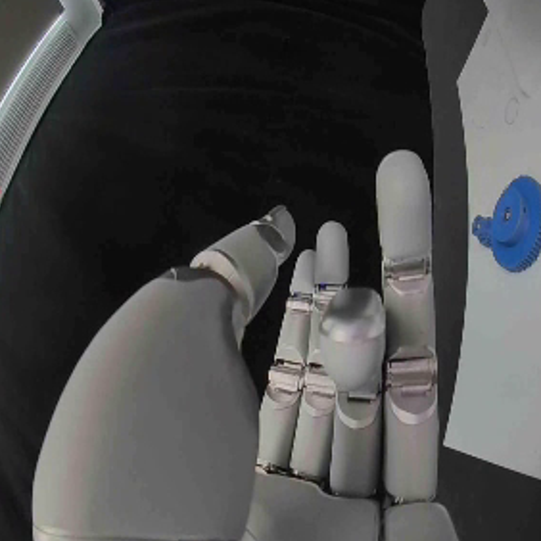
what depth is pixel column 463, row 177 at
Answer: 29.0 centimeters
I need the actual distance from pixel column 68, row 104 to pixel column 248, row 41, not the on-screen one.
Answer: 74.5 centimeters
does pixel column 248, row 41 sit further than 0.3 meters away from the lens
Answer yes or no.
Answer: yes
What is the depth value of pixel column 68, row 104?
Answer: 80.1 centimeters
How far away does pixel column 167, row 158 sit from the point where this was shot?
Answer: 65.7 centimeters
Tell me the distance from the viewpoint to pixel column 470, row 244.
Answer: 24.8 centimeters
